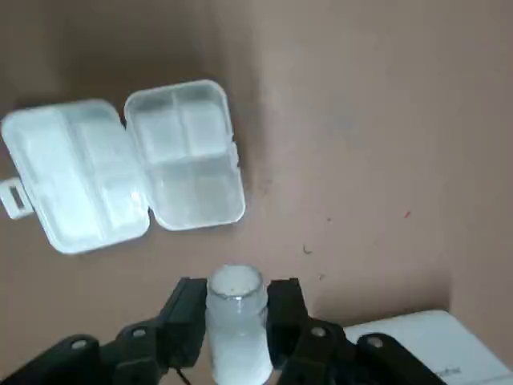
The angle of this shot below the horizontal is 69 degrees.
